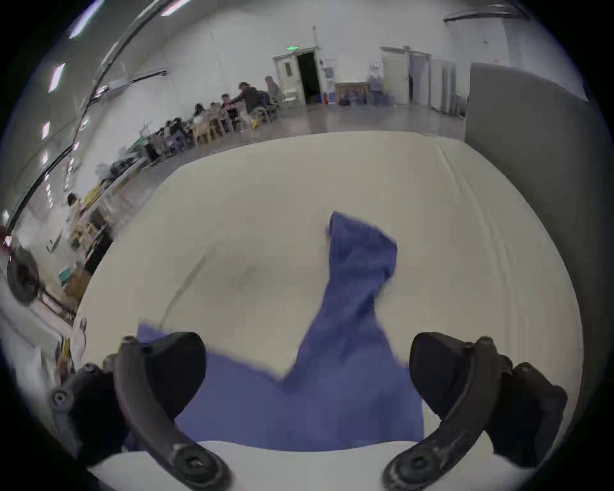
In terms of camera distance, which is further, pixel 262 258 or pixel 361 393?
pixel 262 258

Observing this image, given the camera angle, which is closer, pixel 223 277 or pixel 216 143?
pixel 223 277

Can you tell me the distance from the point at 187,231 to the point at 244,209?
0.668ft

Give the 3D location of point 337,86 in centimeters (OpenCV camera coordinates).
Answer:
(92.7, -486.8, 410.3)

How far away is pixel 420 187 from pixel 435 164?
0.214 metres

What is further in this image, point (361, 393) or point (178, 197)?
point (178, 197)

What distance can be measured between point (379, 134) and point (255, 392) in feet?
3.498

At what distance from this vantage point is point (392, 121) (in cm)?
279.7

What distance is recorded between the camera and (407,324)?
0.754ft

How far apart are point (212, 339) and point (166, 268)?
0.910 ft

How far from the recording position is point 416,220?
0.358 m

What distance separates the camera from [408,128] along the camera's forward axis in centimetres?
249.1

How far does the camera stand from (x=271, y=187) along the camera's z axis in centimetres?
55.0

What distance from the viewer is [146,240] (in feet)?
1.733

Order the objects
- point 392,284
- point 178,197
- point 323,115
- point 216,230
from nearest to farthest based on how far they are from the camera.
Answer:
point 392,284, point 216,230, point 178,197, point 323,115

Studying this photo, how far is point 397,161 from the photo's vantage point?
1.794 ft

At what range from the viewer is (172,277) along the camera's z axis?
1.240 feet

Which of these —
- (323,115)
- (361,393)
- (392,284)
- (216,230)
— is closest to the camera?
(361,393)

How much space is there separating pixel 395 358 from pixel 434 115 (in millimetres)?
5977

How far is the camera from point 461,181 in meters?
0.427

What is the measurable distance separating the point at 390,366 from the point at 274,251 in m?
0.295

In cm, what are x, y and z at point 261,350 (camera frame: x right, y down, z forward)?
(-7.0, 16.1, 24.6)

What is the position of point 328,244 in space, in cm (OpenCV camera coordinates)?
(4.3, -0.3, 35.8)
